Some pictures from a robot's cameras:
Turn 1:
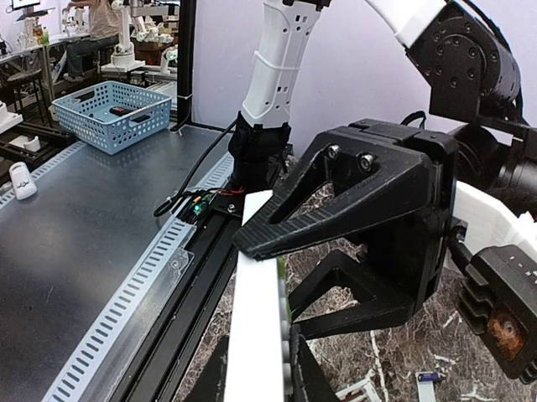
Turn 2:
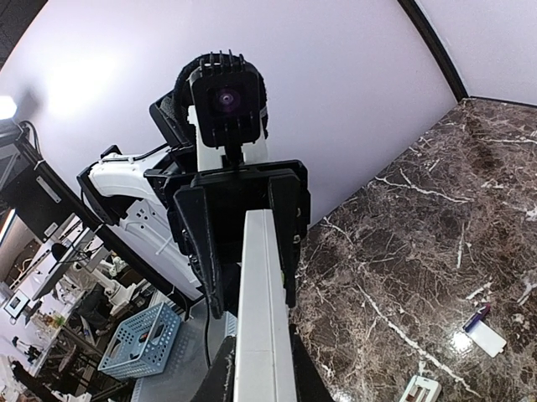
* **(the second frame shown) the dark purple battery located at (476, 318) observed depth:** 25.1 cm
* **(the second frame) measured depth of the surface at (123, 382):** 67.1 cm
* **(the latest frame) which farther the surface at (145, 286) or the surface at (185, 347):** The surface at (145, 286)
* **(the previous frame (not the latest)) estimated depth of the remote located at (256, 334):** 7.5 cm
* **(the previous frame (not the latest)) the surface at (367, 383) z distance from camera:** 25.3 cm
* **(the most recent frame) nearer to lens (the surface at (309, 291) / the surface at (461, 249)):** The surface at (461, 249)
